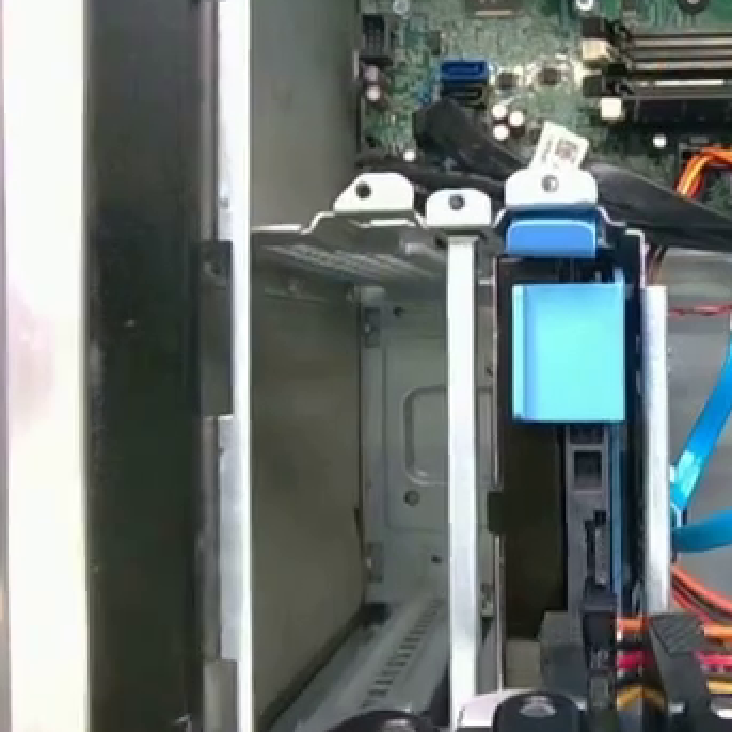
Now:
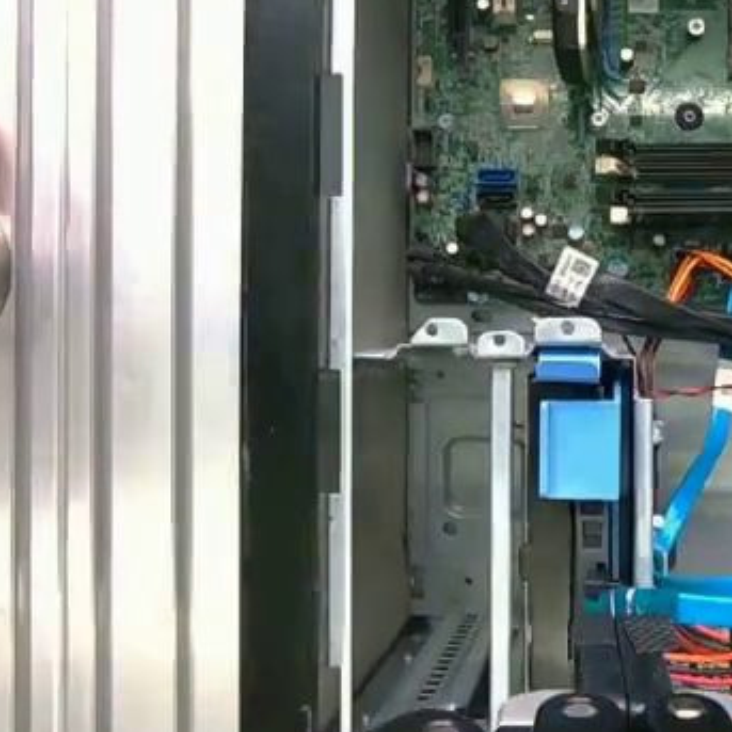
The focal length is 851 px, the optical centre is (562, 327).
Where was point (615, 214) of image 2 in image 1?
[607, 108]
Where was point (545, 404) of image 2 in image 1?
[519, 289]
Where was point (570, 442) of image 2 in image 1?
[555, 341]
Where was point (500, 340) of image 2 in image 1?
[457, 203]
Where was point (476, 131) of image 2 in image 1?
[439, 19]
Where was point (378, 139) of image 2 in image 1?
[313, 10]
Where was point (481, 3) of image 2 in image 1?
out of view
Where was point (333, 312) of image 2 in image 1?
[222, 162]
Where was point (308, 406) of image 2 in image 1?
[184, 290]
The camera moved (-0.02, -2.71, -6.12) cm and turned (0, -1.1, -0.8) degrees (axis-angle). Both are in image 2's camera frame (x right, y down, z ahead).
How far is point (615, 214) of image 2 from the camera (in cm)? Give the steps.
In image 1: (607, 108)
Lens distortion: small
With the camera's turn undone = (607, 108) rotated by (0, 1.1, 0.8) degrees = (626, 108)
Shift in y = 108 − 214 = -106 px
Pixels from centre = 108 − 327 = -219 px
Depth = (focal length × move down − pixels from centre × move ahead) / shift = (851 × (-2.71) − (-219) × (-6.12)) / (-106) = (-2306.21 − 1340.28) / (-106) = -3646.49 / (-106) = 34.4 cm
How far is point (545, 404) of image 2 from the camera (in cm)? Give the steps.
In image 1: (519, 289)
Lens distortion: small
With the camera's turn undone = (519, 289) rotated by (0, 1.1, 0.8) degrees = (536, 289)
Shift in y = 289 − 404 = -115 px
Pixels from centre = 289 − 327 = -38 px
Depth = (focal length × move down − pixels from centre × move ahead) / shift = (851 × (-2.71) − (-38) × (-6.12)) / (-115) = (-2306.21 − 232.56) / (-115) = -2538.77 / (-115) = 22.1 cm
